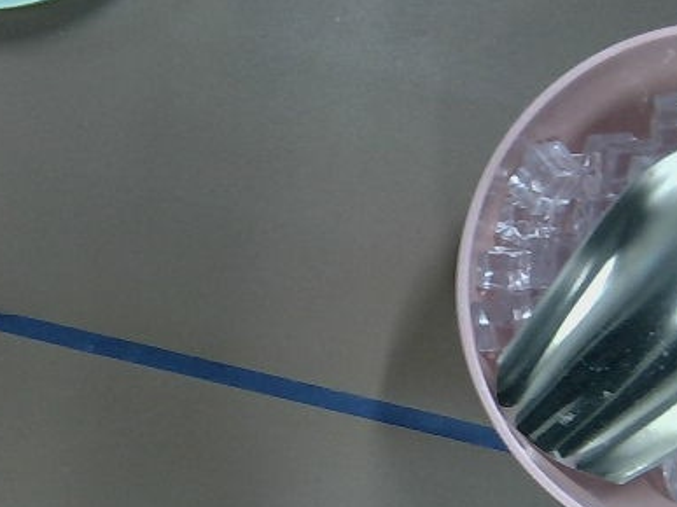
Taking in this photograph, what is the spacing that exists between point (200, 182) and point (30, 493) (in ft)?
0.56

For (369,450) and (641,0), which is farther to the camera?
(641,0)

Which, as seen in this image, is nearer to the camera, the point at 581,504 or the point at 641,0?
the point at 581,504

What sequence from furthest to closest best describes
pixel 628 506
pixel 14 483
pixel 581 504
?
pixel 14 483 → pixel 628 506 → pixel 581 504

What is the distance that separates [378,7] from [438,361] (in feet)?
0.58

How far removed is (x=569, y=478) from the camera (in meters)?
0.34

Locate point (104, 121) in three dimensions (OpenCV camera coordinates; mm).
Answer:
(-115, -65, 393)

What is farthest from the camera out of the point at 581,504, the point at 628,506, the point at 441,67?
the point at 441,67

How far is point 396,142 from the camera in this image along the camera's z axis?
1.317 feet

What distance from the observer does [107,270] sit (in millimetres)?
386

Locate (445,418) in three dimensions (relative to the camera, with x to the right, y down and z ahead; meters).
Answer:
(0.051, 0.080, 0.389)

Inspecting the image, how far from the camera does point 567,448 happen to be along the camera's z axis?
0.34 m

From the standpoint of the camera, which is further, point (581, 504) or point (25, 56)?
point (25, 56)

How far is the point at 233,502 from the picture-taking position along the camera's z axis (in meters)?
0.38

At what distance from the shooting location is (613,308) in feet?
1.05

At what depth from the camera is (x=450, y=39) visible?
408mm

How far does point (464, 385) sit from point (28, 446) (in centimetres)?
21.2

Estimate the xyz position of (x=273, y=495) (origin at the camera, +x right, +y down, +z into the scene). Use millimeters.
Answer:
(-31, 116, 381)

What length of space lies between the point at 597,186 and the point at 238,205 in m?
0.16

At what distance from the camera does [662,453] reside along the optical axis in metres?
0.33

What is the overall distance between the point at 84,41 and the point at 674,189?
275 mm

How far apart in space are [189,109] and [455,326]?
16.7 centimetres

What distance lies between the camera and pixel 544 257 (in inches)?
14.40
